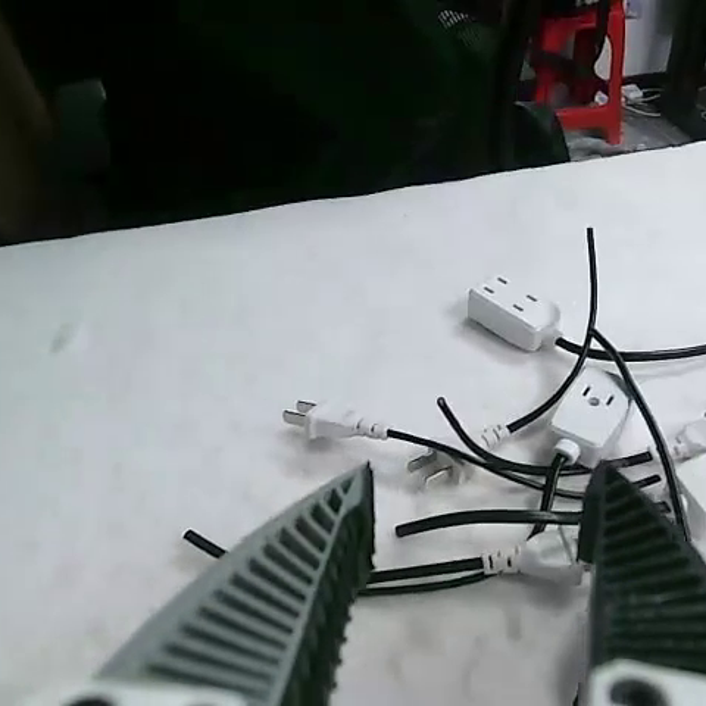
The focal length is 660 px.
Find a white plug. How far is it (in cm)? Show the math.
Location: (592, 415)
Endpoints: (561, 401), (619, 433)
Span in pixels = √((619 − 561)² + (433 − 401)²) = 66 px
Real span ≈ 3.0 cm
Distance from the camera = focal length × real span / span in pixels = 660 × 3.0 / 66 = 30.0 cm
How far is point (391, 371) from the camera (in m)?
0.361
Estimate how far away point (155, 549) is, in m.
0.288
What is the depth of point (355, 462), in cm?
31.7
